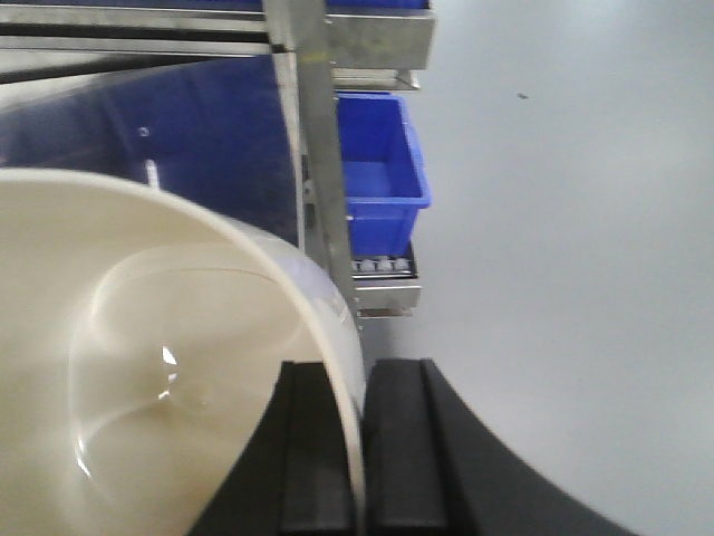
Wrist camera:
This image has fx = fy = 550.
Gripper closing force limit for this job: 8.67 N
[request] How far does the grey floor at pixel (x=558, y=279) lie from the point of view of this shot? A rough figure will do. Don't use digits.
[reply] one thousand three hundred fifteen millimetres
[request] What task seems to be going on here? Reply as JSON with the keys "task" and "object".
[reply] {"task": "holding or moving an object with the gripper", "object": "pale, rounded, shiny item"}
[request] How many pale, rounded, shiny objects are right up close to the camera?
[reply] Just one
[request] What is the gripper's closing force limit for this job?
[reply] The closing force limit is 8.67 N.
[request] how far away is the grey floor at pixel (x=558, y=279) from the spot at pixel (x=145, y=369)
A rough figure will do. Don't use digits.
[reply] one thousand two hundred sixty-seven millimetres
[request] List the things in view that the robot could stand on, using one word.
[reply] Floor
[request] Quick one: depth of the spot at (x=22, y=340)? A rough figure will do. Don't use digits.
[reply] one hundred fifty-four millimetres
